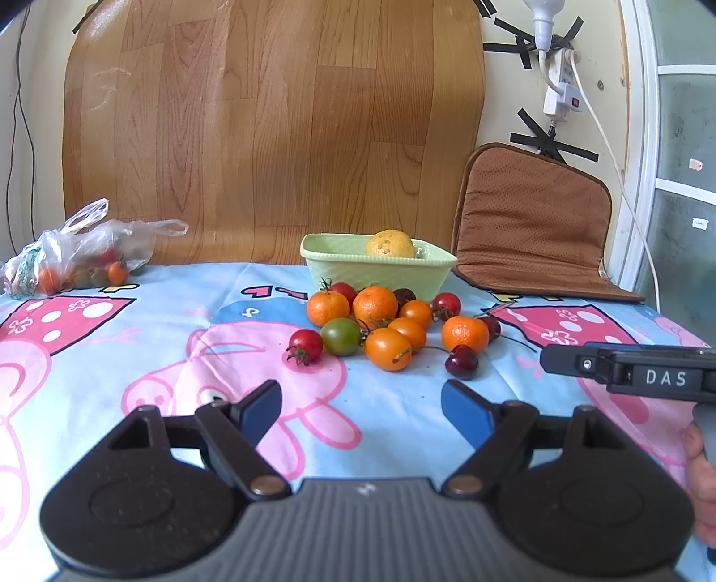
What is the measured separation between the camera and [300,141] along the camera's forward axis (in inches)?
17.70

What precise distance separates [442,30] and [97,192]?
65.4 cm

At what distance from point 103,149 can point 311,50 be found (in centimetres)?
39.4

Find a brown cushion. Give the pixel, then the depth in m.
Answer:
(533, 224), 0.542 m

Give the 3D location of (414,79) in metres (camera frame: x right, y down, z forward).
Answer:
(0.074, -0.348, 0.416)

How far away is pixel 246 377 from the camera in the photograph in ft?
0.71

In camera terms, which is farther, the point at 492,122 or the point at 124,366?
the point at 492,122

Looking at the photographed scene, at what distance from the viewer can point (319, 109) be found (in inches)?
16.87

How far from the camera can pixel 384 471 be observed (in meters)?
0.15

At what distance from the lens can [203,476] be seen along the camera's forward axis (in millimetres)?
57

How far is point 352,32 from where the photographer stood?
0.38 m

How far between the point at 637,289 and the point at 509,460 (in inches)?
29.84

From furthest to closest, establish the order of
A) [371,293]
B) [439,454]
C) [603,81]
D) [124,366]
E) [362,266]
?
[603,81], [362,266], [371,293], [124,366], [439,454]

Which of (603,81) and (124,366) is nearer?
(124,366)

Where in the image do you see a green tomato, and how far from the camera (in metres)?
[340, 337], 0.246 metres

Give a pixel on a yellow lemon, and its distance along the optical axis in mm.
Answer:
(390, 244), 431 mm

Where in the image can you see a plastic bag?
(76, 255)

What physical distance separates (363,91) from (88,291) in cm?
47.6

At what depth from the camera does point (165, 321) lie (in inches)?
10.83

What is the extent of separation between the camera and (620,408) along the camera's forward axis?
0.20 meters

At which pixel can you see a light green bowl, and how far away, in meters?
(381, 271), 0.333 meters

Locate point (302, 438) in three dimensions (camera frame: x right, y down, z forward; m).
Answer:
(-0.035, 0.071, 0.171)
